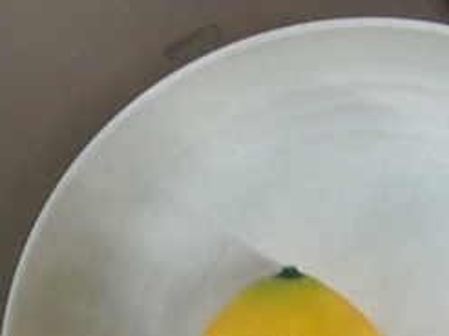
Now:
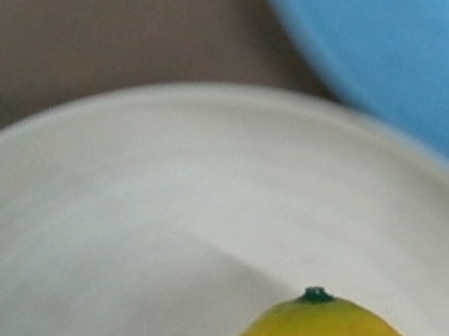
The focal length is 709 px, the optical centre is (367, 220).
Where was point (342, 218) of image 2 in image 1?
out of view
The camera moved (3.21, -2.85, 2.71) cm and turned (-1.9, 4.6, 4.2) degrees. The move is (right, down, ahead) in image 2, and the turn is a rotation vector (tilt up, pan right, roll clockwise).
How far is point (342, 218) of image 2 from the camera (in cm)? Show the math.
Same point in image 1: out of view, so can't triangulate
Estimated depth ~ 19.5 cm
